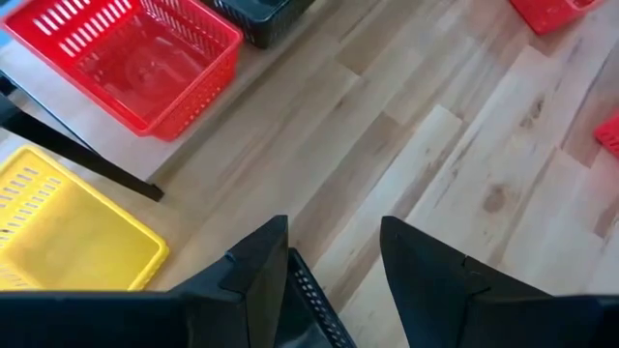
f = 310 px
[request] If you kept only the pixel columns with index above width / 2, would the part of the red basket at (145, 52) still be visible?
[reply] no
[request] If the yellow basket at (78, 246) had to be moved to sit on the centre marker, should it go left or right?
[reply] right
